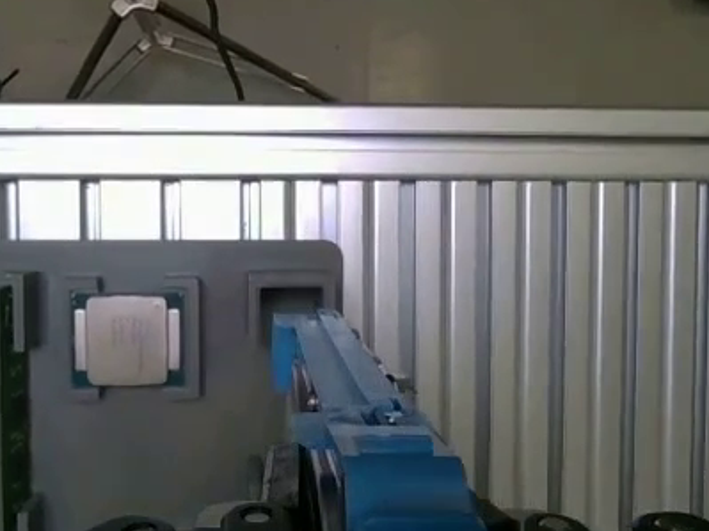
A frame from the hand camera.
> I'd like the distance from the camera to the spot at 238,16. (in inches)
44.7
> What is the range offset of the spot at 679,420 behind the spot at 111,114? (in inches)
2.3
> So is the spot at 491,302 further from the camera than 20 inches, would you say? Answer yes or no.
No
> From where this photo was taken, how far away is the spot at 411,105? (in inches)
14.3
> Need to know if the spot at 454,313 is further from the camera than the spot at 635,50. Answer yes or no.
No
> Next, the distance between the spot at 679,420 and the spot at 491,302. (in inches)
4.8
